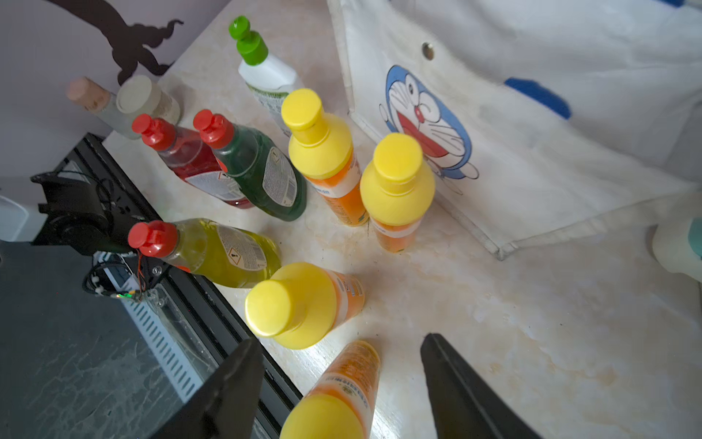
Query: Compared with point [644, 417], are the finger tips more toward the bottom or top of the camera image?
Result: Top
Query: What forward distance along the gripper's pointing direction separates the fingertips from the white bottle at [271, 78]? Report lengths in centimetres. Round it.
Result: Approximately 27 cm
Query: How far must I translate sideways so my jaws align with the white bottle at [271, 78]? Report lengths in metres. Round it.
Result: Left 0.09 m
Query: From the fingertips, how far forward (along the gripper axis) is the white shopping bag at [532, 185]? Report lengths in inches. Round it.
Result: Approximately 5 in
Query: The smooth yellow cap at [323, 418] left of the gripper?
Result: Yes
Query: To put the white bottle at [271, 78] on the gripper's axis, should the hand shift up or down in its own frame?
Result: Up
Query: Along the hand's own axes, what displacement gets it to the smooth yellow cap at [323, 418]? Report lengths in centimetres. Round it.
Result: Left 1 cm, down 8 cm, forward 2 cm
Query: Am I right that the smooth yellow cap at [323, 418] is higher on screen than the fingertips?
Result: No
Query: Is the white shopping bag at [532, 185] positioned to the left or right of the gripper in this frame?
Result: Right
